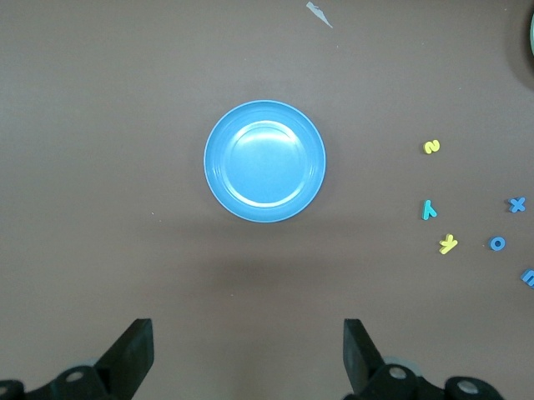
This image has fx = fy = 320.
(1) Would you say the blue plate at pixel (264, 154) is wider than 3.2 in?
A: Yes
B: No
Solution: A
